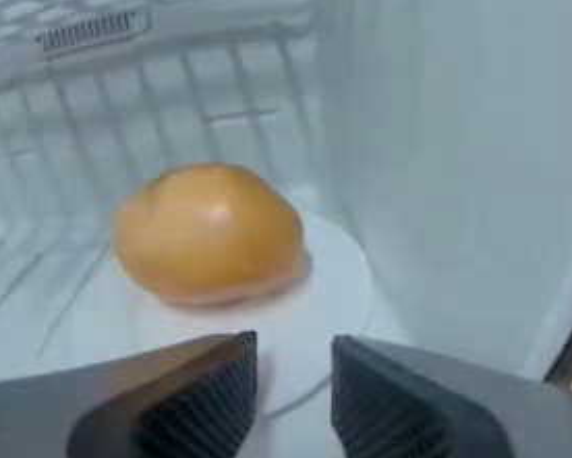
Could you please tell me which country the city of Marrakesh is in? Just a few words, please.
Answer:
Morocco
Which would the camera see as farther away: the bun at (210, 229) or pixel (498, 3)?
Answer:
The bun at (210, 229)
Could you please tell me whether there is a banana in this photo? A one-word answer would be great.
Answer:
No
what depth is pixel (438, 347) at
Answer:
About 10.2 centimetres
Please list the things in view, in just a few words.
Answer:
Bun, white plate, gripper fingers, ridged white compartment
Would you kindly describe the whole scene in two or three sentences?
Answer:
A smooth, golden-brown bun sits on a round white plate inside a pale compartment with ridged walls, which looks like the inside of a refrigerator. Two dark, ridged gripper fingers reach in from the bottom of the view.
